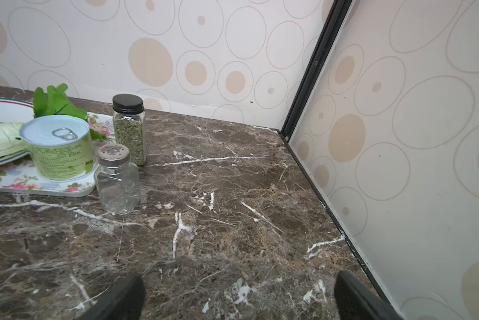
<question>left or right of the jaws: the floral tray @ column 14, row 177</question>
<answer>left</answer>
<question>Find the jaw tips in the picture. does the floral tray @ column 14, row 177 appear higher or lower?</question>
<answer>higher</answer>
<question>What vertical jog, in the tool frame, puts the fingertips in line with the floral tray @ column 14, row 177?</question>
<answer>41 millimetres down</answer>
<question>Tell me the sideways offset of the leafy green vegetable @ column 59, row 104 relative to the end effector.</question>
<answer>264 millimetres to the left</answer>
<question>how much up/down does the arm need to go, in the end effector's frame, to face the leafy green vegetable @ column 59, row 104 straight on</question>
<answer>41 millimetres up</answer>
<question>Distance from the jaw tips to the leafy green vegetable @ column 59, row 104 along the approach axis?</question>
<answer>244 millimetres</answer>
